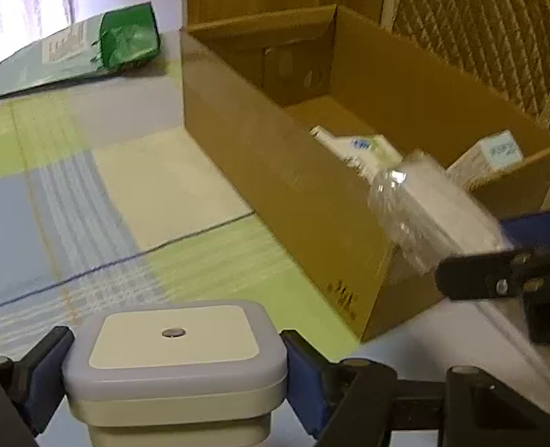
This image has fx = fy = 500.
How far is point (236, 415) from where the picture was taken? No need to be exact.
12 cm.

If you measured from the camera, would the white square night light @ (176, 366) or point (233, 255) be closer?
The nearer one is the white square night light @ (176, 366).

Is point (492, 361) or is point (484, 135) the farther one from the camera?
Point (484, 135) is deeper.

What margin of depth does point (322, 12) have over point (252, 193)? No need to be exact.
Close to 10 cm.

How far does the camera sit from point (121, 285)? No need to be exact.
The depth is 39 cm.

